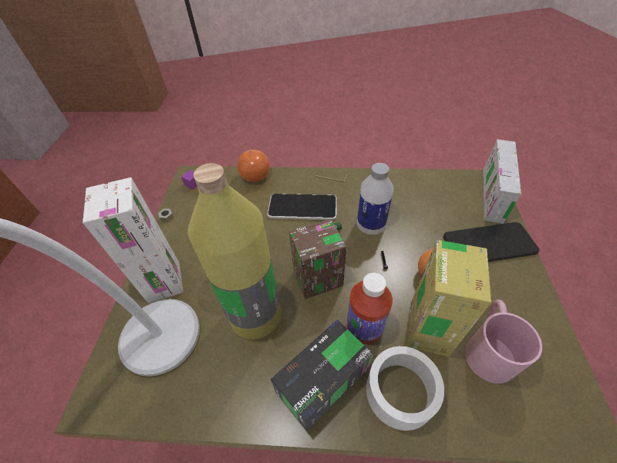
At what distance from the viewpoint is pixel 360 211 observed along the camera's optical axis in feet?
2.160

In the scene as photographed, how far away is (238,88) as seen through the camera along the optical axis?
251.6 cm

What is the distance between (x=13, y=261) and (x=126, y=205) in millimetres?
1566

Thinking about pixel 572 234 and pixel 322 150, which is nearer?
pixel 572 234

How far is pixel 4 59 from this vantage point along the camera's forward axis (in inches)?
70.94

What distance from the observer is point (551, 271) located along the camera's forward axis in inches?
56.42

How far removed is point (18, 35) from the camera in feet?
6.587

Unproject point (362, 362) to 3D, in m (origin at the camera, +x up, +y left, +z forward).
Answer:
(-0.177, -0.074, 0.464)

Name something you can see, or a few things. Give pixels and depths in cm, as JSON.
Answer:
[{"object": "mug", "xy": [506, 342], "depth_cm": 52.5}, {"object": "box", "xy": [500, 182], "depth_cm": 64.8}, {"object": "phone", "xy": [302, 207], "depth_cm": 72.9}]

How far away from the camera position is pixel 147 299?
593 mm

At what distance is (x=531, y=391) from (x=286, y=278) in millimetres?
409

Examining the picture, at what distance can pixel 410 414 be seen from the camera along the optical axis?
433 millimetres

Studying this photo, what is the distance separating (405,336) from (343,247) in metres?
0.179

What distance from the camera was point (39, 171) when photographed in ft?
6.451

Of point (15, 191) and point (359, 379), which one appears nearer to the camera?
point (359, 379)

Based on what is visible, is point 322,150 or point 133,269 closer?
point 133,269

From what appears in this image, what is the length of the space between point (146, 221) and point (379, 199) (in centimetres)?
38.1

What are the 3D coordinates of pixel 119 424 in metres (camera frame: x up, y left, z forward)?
(-0.270, 0.265, 0.481)
